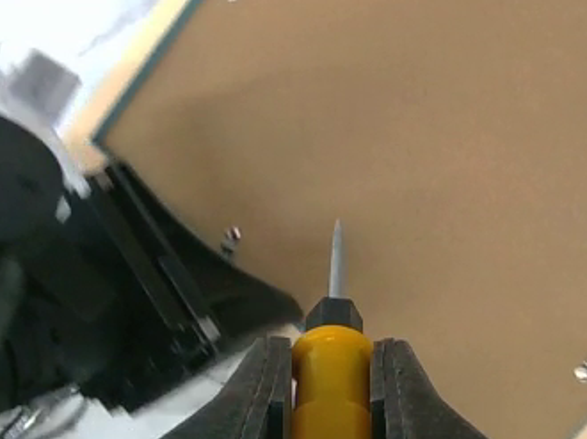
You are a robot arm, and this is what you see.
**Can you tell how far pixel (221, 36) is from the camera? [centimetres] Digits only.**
41.6

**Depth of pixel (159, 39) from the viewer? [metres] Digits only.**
0.429

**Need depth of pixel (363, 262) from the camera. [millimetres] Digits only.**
370

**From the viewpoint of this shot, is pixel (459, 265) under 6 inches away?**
nope

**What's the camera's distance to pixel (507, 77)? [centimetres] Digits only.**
35.6

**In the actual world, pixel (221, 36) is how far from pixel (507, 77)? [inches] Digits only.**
6.5

